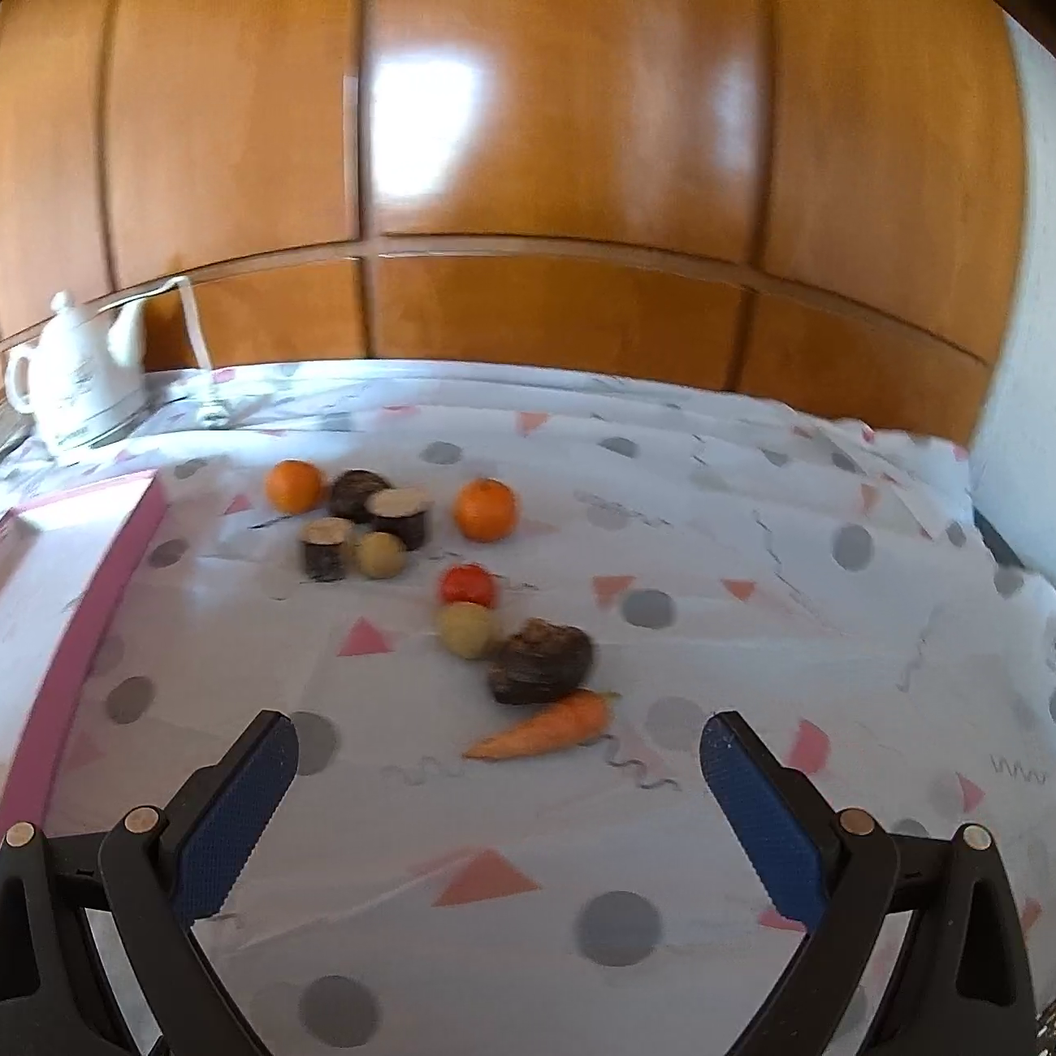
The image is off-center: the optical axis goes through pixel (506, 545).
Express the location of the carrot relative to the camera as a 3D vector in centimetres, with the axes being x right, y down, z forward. [3.3, 6.1, 19.6]
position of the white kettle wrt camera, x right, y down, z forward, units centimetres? [-45.0, -19.1, 37.8]
